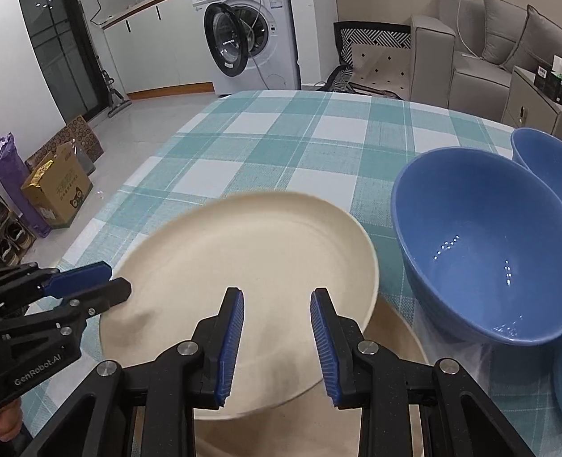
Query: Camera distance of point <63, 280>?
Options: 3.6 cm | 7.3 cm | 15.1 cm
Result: 15.1 cm
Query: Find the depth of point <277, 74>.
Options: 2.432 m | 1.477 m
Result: 1.477 m
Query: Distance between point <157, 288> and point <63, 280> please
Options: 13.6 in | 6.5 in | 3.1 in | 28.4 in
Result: 3.1 in
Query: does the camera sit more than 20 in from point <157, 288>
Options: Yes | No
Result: No
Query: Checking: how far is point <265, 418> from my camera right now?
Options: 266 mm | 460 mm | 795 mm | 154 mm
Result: 154 mm
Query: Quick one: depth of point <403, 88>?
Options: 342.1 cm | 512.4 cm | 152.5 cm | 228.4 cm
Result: 152.5 cm
